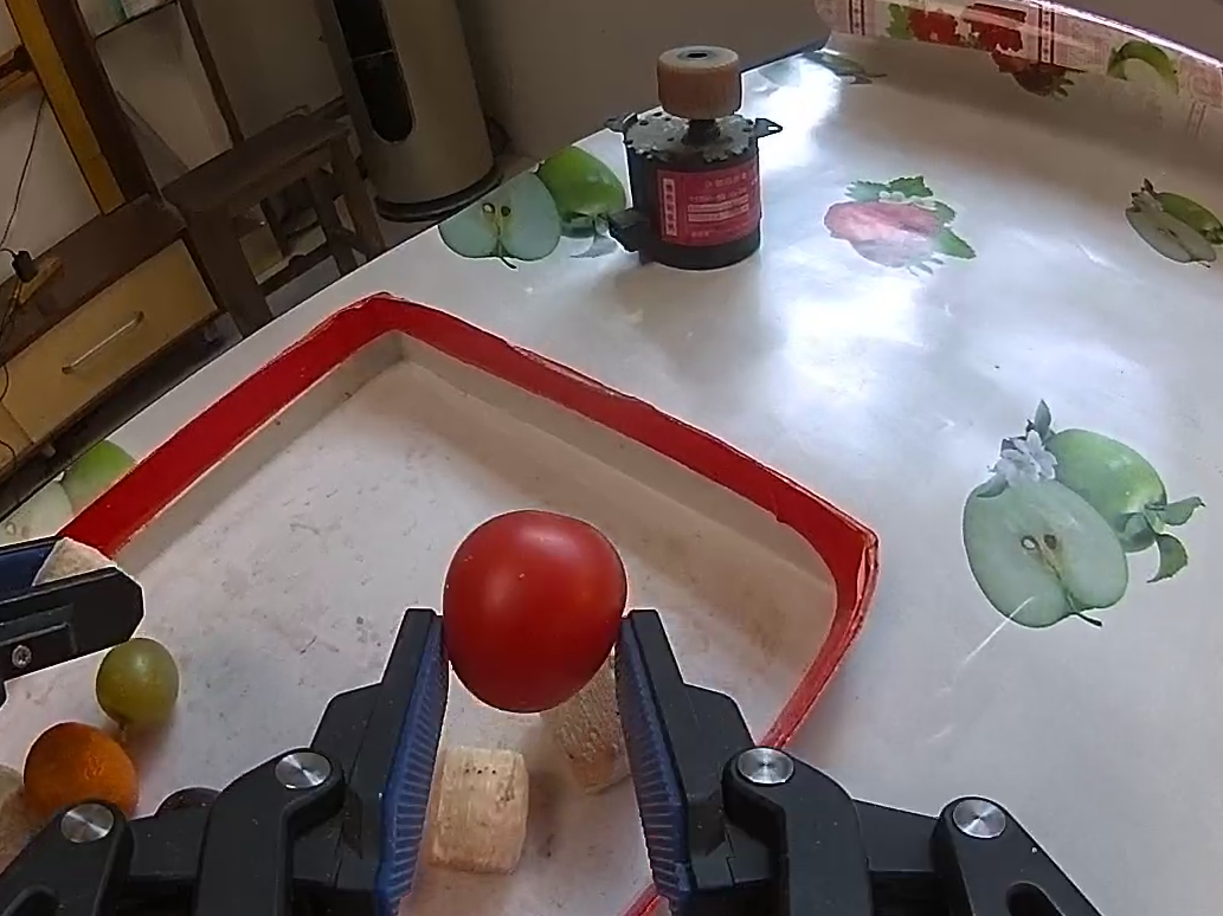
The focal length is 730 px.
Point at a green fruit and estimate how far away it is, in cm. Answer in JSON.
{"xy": [1042, 555], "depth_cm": 17.9}
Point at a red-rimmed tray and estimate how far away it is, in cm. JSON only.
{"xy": [391, 400], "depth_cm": 27.1}
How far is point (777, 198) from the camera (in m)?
0.336
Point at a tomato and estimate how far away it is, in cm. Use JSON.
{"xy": [536, 587], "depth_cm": 11.0}
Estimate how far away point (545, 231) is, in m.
0.330
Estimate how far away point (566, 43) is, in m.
1.682
